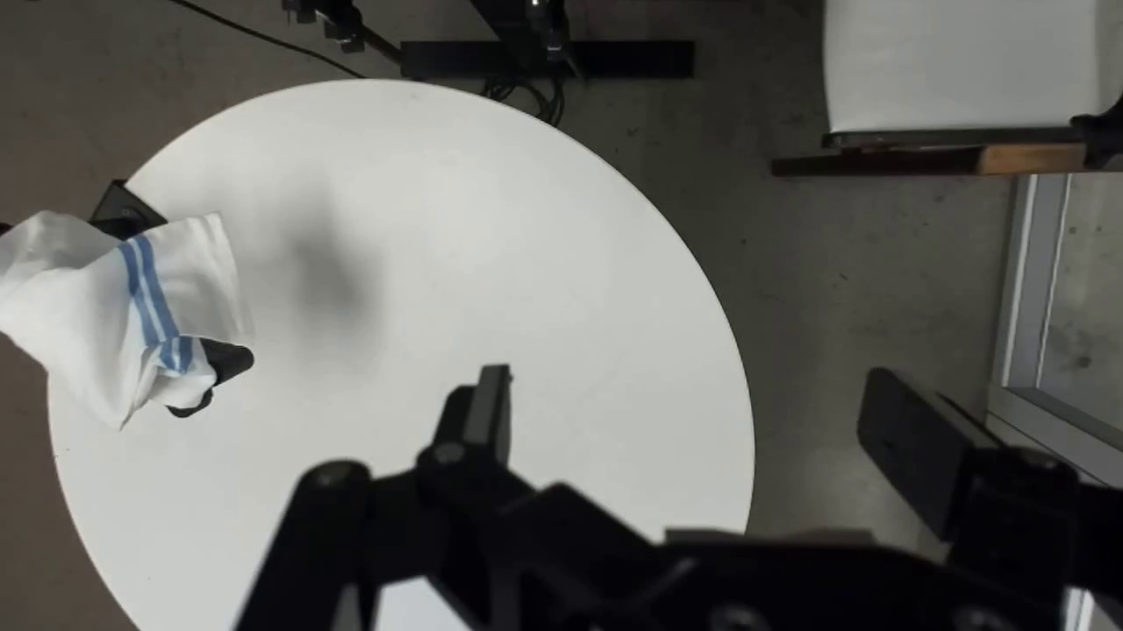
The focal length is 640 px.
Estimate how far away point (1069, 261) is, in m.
1.282
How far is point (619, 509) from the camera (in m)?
0.770
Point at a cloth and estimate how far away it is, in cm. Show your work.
Position in the image: (115, 303)
Opposite edges: (125, 241), (125, 421)
Span in the image = 421 − 241 = 180 px
Physical span ≈ 15.6 cm
Distance = focal length × physical span ÷ span in the image = 640 × 15.6 ÷ 180 = 55.5 cm
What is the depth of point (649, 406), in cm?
74.3
